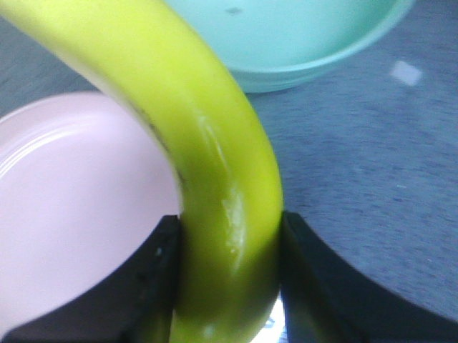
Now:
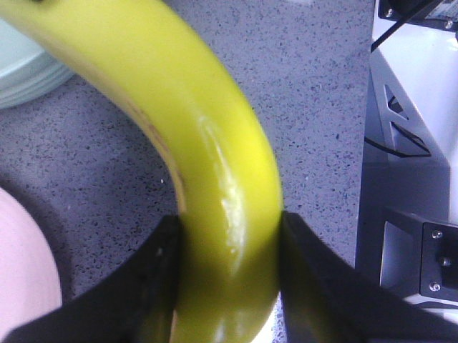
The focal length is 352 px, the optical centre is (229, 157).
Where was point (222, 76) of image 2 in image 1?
moved
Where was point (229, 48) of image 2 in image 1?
[403, 109]
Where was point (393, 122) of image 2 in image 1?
out of view
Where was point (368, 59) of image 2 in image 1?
out of view
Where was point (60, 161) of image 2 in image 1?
hidden
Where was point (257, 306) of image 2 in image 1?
on the gripper
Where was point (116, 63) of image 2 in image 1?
moved
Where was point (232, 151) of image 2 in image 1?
moved
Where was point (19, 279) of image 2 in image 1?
hidden
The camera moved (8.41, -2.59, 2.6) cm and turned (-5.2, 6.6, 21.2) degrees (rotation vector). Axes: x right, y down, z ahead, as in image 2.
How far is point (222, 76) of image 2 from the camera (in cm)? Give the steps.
In image 1: it moved, so can't triangulate
Depth by eye: about 10.4 cm
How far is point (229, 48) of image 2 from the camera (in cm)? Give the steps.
In image 1: (403, 109)
Lens distortion: small
Without the rotation = (403, 109) rotated by (5.2, -6.6, -21.2) degrees = (326, 28)
Disparity in x = 326 - 229 = 97 px
Pixels from centre = 326 - 229 = 97 px
Depth = (focal length * move right - pixels from centre * move ahead) / disparity = (352 * 8.41 - 97 * 2.6) / 97 = (2960.32 - 252.2) / 97 = 2708.12 / 97 = 27.9 cm
